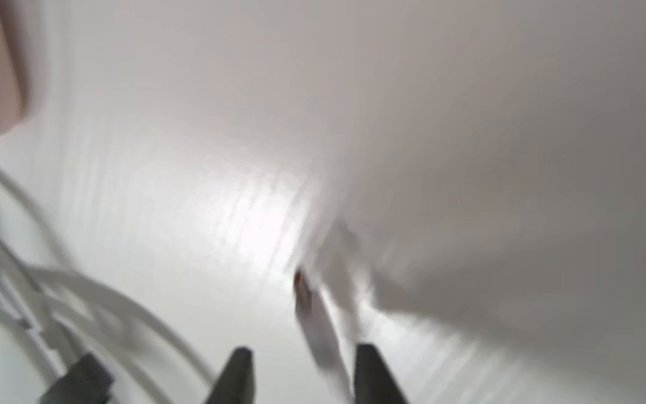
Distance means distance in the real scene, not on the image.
1. From pixel <481, 59>, how far is pixel <59, 260>?
The 3D distance between pixel <481, 59> and pixel <59, 260> comes to 14.9 cm.
2. From pixel <217, 315>, how far is pixel <440, 116>?
The 3D distance between pixel <217, 315> and pixel <440, 116> comes to 8.9 cm.
3. From pixel <340, 95>, how far is pixel <86, 23>?
The 3D distance between pixel <340, 95> and pixel <86, 23> comes to 7.7 cm.
4. the depth at pixel <440, 116>?
From the viewpoint of this photo, pixel <440, 116> is 9.4 cm away.
5. Of the two, pixel <217, 315> and pixel <86, 23>, which is closest to the camera?
Checking pixel <217, 315> against pixel <86, 23>, the one with less depth is pixel <86, 23>.
6. Which one is closer up, pixel <59, 260> or pixel <340, 95>?
In the depth comparison of pixel <59, 260> and pixel <340, 95>, the closer one is pixel <340, 95>.
7. What's the camera's distance to pixel <481, 59>?
By my estimate, pixel <481, 59> is 8.7 cm from the camera.
8. Guess how far pixel <254, 98> is from the lens.
The camera depth at pixel <254, 98> is 10.4 cm.
